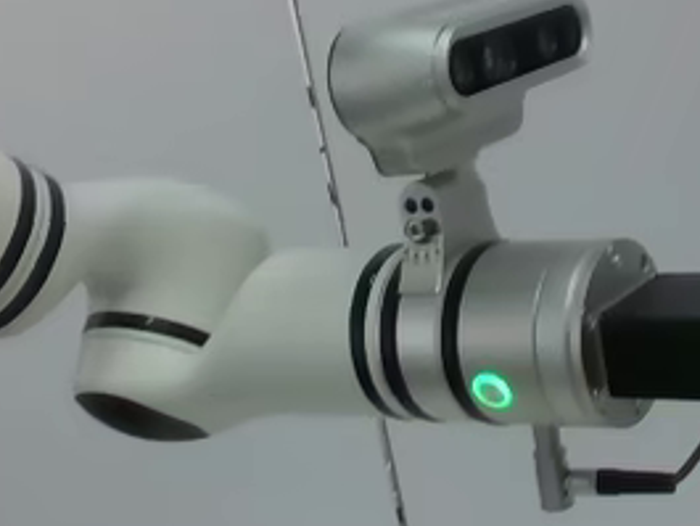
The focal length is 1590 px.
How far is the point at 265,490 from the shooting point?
2.587 ft

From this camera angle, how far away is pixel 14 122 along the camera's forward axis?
30.57 inches

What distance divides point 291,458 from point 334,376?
261mm

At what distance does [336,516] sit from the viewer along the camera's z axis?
0.79 metres

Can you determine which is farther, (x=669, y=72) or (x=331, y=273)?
(x=669, y=72)

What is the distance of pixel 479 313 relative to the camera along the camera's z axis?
504 millimetres

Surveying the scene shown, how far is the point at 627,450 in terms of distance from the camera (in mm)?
811

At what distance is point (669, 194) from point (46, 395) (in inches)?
12.81

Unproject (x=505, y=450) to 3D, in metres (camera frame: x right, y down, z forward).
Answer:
(0.079, 0.095, 0.804)

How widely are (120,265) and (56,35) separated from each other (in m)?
0.25

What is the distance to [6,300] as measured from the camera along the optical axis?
537mm

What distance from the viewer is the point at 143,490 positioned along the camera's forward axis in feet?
2.57

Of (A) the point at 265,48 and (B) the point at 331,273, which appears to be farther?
(A) the point at 265,48

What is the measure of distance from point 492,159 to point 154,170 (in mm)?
167

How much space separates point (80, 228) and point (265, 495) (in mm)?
273

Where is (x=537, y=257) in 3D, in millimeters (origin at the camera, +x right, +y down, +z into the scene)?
(60, -2, 507)

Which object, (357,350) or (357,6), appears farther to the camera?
(357,6)

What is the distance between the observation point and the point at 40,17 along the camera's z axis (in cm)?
77.7

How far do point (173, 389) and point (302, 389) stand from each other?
4.9 cm

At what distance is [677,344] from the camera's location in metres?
0.47

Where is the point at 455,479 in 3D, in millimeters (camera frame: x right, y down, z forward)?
(53, 110, 802)
